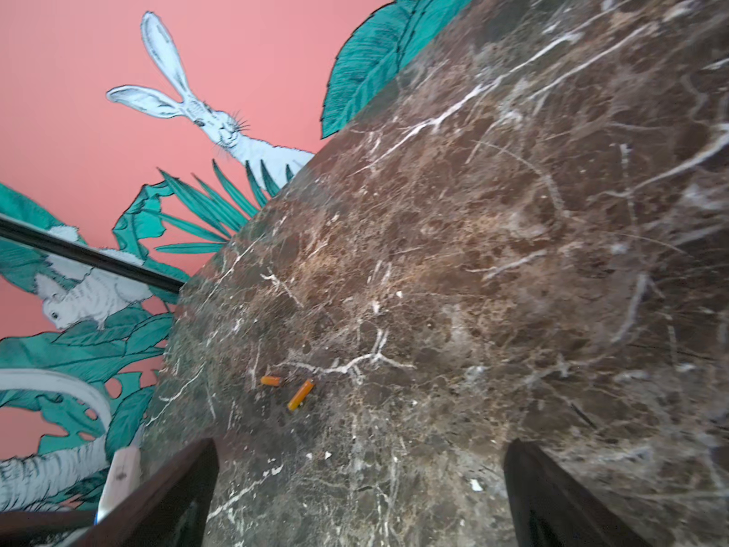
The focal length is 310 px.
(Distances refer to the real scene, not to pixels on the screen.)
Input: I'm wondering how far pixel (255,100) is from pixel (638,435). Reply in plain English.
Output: Straight line: 60.1 cm.
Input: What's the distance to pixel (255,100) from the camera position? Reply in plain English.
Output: Looks like 52.2 cm.
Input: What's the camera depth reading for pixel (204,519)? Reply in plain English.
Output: Pixel (204,519) sits about 8.5 cm away.
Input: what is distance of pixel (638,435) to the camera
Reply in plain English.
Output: I'd estimate 16.0 cm.
